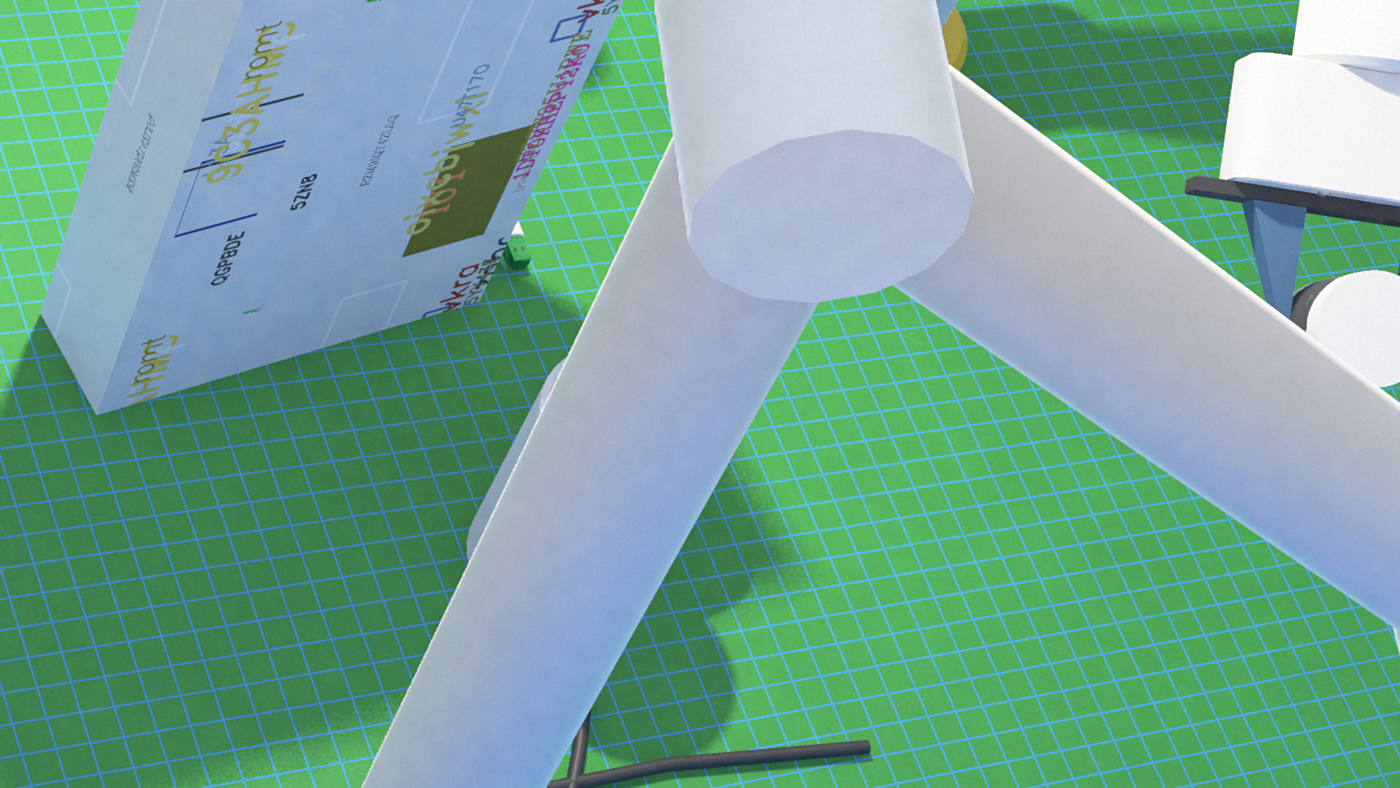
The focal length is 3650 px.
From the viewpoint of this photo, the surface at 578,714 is 3.3 ft away.
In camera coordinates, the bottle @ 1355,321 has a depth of 4.4 ft.
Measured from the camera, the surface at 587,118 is 5.2 ft away.
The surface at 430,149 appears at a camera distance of 4.5 ft.
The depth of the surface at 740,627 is 4.8 ft.
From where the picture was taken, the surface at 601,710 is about 4.6 ft away.
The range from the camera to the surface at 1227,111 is 5.6 ft.
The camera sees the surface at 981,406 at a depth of 5.1 ft.
